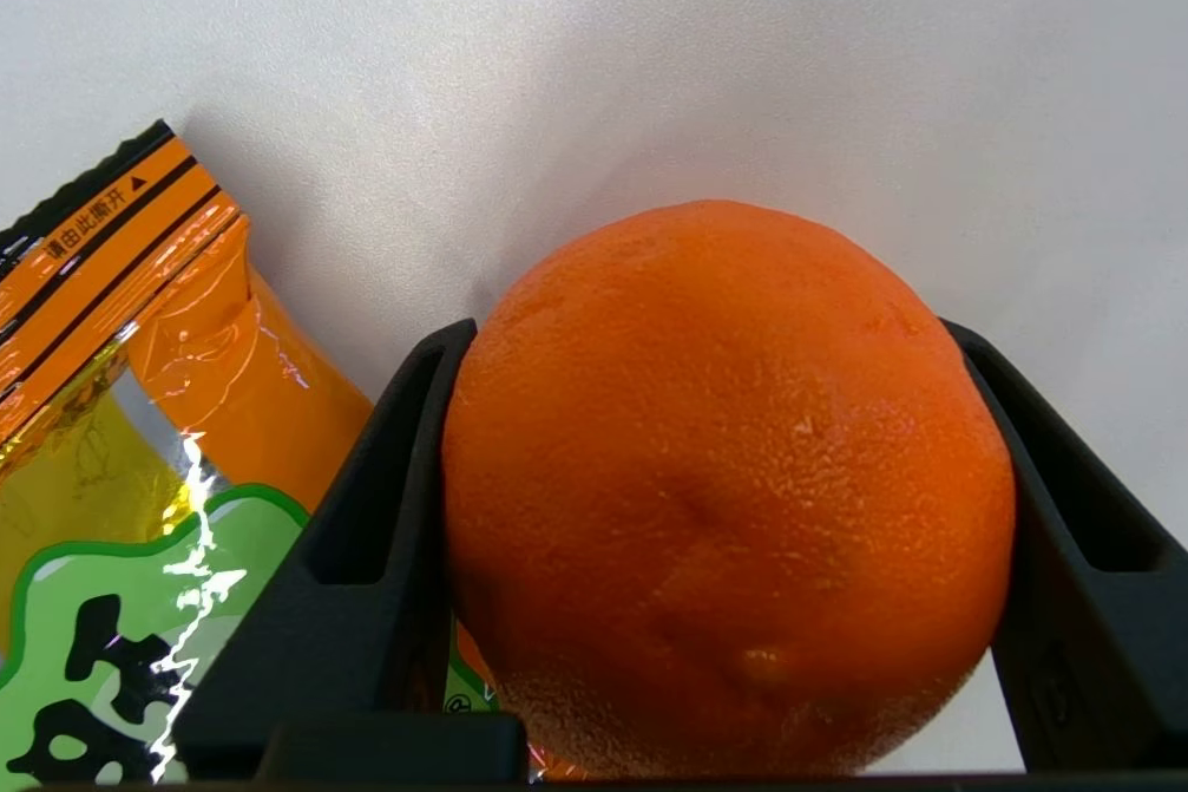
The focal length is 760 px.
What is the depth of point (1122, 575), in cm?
7.4
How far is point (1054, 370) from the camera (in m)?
0.145
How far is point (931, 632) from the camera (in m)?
0.075
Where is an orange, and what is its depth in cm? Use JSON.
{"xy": [727, 485], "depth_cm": 7.3}
